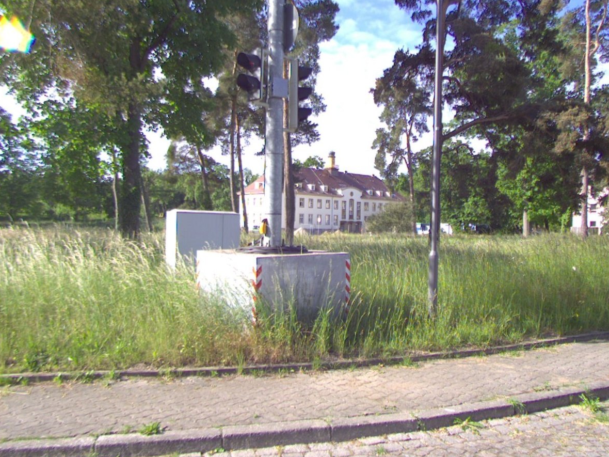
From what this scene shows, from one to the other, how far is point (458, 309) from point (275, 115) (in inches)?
132

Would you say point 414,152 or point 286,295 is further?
point 414,152

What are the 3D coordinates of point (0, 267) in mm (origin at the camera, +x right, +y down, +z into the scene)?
(-3994, 491, 6757)

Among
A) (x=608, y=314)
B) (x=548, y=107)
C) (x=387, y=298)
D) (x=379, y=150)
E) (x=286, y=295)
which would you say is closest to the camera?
(x=286, y=295)

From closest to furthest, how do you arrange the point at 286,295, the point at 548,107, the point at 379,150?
the point at 286,295 < the point at 548,107 < the point at 379,150

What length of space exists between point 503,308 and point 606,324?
1.76 metres

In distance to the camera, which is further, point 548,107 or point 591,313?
point 548,107

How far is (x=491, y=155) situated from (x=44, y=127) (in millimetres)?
16992

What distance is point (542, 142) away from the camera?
16.2m

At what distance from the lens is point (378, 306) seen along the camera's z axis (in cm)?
643

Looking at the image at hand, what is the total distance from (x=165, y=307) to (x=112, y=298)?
2.14ft

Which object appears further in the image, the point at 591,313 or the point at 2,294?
the point at 591,313

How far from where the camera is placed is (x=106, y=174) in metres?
19.8

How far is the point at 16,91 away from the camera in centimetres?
790

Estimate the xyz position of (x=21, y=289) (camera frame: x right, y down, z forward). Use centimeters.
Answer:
(-323, 67, 589)

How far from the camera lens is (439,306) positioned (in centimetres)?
645

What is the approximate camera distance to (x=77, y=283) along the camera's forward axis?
5899 millimetres

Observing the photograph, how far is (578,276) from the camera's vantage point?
858 cm

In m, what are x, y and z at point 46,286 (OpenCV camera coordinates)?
(-2.99, 0.64, 5.97)

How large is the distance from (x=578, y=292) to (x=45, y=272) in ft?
26.0

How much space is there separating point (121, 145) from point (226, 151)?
40.1m

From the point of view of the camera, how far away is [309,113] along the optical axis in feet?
22.1

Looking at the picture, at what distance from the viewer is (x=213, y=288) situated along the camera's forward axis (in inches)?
215
